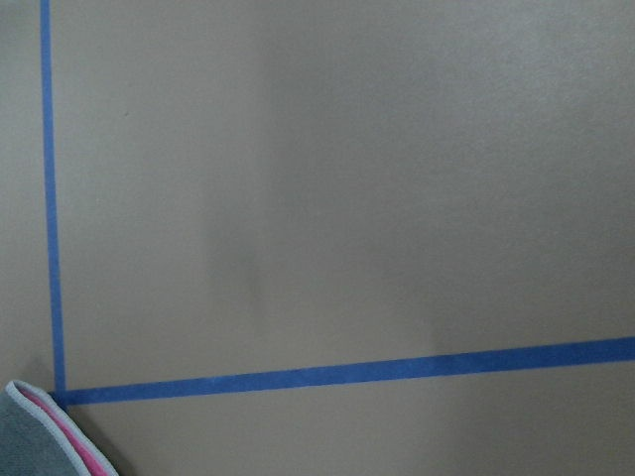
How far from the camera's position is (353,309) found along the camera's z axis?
9.92 inches

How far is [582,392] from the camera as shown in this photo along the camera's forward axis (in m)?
0.21

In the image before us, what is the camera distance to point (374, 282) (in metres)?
0.25

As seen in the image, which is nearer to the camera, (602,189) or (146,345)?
(602,189)

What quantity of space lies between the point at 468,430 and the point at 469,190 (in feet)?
0.39

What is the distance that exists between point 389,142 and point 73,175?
234mm

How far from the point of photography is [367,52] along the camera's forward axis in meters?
0.26

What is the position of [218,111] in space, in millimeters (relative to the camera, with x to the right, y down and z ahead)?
(-64, -81, 297)

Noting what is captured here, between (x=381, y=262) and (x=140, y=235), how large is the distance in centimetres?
16.6

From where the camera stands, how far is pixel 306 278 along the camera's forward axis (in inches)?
10.38

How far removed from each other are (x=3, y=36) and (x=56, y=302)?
0.23 metres

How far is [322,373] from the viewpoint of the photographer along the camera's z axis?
0.835ft

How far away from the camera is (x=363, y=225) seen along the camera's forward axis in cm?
25.5

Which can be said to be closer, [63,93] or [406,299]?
[406,299]

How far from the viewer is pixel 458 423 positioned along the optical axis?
0.23 meters

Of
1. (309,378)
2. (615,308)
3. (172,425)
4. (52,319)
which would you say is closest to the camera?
(615,308)

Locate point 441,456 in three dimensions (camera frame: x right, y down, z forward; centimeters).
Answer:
(6.2, 11.0, 22.9)

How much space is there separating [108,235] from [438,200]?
0.22 meters

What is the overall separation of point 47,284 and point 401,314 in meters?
0.26

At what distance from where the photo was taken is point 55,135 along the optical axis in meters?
0.35

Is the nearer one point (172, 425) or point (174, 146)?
point (172, 425)

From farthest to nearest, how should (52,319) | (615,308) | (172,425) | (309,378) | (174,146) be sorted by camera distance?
1. (52,319)
2. (174,146)
3. (172,425)
4. (309,378)
5. (615,308)

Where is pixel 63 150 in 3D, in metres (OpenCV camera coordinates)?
(-0.190, -0.065, 0.342)
